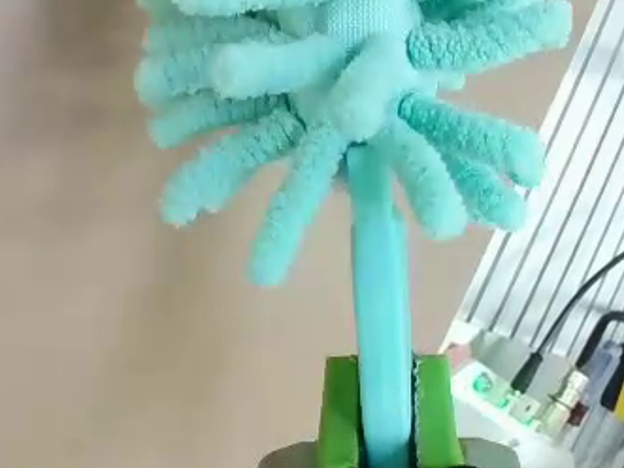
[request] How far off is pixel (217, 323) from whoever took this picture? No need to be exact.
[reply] roughly 26 centimeters
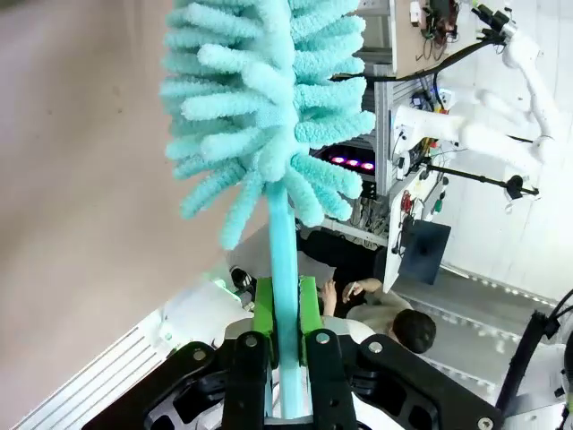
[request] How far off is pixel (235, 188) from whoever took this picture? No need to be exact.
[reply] roughly 49 centimeters
